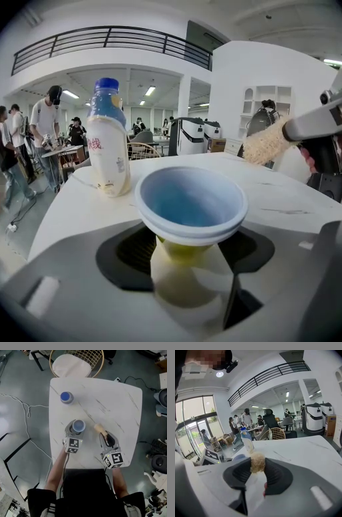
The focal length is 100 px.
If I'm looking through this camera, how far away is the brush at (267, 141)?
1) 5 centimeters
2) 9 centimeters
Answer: 2
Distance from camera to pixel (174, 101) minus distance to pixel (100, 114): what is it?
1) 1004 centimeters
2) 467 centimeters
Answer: 2
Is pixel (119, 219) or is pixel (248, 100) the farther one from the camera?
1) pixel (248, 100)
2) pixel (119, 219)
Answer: 1
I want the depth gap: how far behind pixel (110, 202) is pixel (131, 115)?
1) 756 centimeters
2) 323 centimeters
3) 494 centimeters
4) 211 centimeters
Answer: 3
